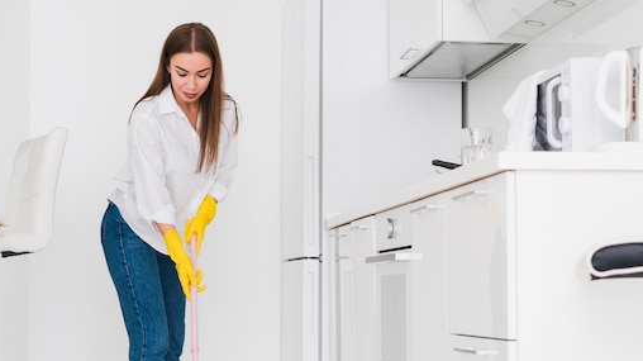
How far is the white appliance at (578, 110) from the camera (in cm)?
256.1
